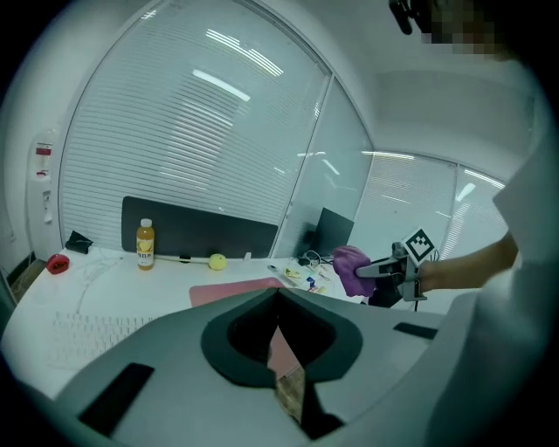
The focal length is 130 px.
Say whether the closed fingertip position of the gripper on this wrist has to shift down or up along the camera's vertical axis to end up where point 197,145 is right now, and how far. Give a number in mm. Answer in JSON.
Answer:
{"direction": "up", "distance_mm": 385}

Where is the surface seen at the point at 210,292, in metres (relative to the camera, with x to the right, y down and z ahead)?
(-0.248, 0.256, 0.430)

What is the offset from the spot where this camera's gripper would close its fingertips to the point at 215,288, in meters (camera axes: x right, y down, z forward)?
(-0.253, 0.200, 0.352)

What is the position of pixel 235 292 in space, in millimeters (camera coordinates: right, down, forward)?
(-170, 274, 487)

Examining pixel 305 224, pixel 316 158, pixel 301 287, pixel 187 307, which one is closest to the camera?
pixel 187 307

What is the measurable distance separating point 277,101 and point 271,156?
328mm

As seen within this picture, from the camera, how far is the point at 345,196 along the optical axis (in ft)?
4.44

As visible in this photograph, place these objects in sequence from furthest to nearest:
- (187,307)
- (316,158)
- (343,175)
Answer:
(343,175)
(316,158)
(187,307)

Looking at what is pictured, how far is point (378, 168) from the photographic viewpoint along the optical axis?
152.4cm

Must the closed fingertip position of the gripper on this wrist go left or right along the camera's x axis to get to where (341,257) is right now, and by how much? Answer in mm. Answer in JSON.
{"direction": "right", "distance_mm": 169}

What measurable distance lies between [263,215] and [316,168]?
1.812 ft

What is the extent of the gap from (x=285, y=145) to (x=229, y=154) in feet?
1.13

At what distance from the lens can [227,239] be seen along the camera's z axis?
65.3 centimetres

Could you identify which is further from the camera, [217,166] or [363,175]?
[363,175]

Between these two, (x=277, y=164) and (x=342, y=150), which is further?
(x=342, y=150)

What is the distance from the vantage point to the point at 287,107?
625mm

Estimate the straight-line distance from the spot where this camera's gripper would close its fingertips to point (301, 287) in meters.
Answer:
0.64

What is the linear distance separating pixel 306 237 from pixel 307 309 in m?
1.07

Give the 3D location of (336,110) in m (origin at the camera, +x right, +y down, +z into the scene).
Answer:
(0.515, -0.995, 0.876)

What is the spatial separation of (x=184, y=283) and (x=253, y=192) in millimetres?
532

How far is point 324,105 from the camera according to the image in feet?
2.52

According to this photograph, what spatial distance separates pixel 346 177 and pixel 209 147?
1.29 meters

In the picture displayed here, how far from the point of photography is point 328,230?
3.318 ft

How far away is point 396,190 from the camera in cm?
133.2

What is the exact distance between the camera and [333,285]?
80.9 cm

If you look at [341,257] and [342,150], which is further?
[342,150]

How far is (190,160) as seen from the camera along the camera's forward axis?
0.46 m
